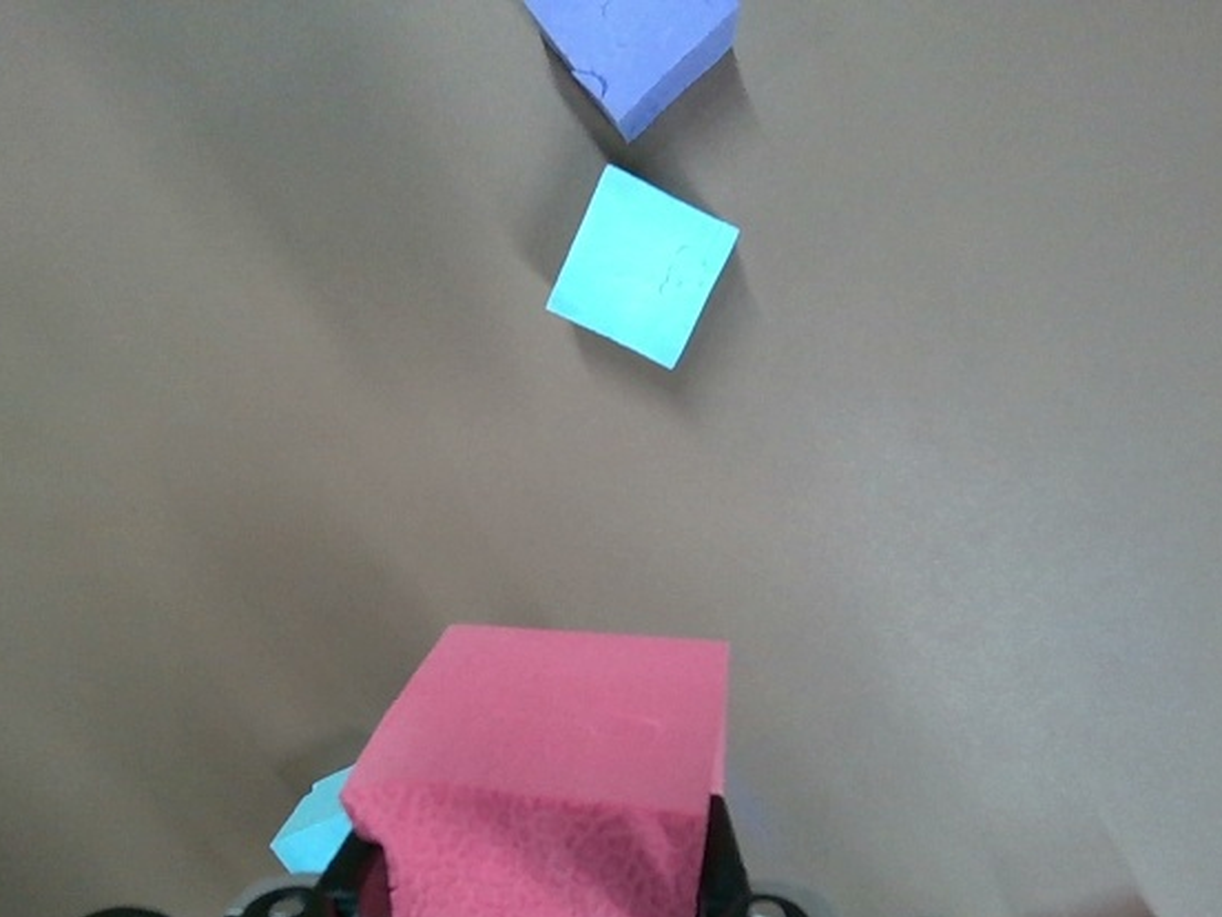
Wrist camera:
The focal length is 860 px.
Does the light blue block located at x=647, y=255 fit in 30 mm of space side to side? (yes/no)
=> No.
Tell me: the light blue block located at x=647, y=255 or the dark pink block located at x=534, y=780, which is nearer the camera? Reply in plain English.
=> Going with the dark pink block.
